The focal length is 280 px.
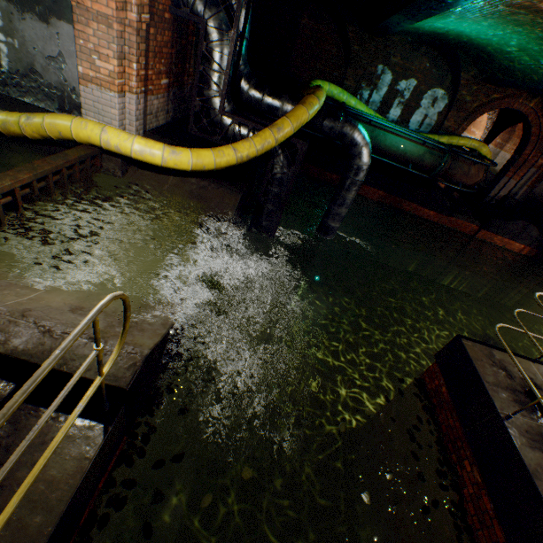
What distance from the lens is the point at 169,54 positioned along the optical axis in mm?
5978

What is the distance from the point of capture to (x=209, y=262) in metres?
5.86

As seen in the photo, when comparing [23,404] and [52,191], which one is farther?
[52,191]

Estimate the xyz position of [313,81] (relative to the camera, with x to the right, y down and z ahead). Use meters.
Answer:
(1.37, -6.22, 9.34)

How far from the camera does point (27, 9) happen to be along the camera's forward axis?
16.0ft

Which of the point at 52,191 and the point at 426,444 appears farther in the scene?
the point at 426,444

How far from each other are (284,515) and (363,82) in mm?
15972

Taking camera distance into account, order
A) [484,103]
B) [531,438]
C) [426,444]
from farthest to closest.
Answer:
[484,103] > [426,444] > [531,438]

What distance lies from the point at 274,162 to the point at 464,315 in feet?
47.1

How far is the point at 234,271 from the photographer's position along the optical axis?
38.1 feet

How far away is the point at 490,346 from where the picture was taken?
512 centimetres

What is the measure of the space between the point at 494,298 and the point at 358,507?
15171 mm

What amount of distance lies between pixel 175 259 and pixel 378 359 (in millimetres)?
9543

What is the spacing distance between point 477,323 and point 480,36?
13098mm

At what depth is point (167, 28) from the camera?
560 cm

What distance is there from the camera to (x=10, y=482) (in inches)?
79.6

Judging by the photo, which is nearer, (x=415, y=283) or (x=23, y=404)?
(x=23, y=404)

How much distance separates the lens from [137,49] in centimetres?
473

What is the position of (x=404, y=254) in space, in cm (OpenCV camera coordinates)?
(711, -88, 1514)

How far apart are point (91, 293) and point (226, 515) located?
231 inches

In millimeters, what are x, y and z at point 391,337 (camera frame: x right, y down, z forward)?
(5320, 2930, 12567)

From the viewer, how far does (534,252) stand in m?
14.3

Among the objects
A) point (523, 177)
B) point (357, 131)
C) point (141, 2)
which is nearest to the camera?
point (141, 2)
